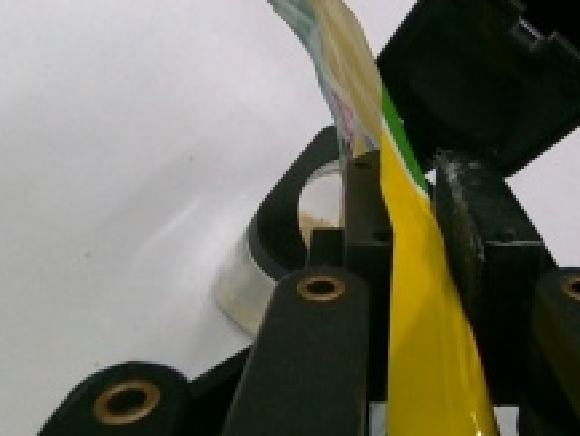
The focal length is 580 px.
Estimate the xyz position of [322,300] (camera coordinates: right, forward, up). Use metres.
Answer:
(0.004, 0.074, -0.010)

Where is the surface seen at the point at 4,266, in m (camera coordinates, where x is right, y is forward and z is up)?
(-0.118, 0.259, -0.020)

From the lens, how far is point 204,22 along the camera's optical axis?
34.2 centimetres

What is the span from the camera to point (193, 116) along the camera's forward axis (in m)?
0.315

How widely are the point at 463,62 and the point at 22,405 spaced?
214mm

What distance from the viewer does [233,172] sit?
309 mm

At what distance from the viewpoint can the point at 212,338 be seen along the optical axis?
273 millimetres

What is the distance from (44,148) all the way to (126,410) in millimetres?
245

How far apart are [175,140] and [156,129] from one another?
11 mm

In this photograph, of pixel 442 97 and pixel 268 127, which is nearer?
pixel 442 97

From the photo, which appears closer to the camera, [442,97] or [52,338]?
[442,97]

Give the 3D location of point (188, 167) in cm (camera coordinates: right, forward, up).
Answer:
(-5.0, 30.3, 2.6)

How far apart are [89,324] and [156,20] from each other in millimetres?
172

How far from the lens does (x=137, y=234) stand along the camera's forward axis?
0.282 m

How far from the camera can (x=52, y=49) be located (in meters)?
0.305

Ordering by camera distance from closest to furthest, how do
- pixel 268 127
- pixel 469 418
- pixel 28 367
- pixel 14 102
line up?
1. pixel 469 418
2. pixel 28 367
3. pixel 14 102
4. pixel 268 127

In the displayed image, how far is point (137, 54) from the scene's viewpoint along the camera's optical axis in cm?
31.9

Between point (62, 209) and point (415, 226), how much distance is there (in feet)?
0.709

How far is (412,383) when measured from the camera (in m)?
0.074

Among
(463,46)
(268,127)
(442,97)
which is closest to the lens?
(463,46)

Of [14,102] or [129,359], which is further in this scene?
[14,102]

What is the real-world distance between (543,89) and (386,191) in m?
0.119

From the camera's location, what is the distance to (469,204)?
0.089 metres
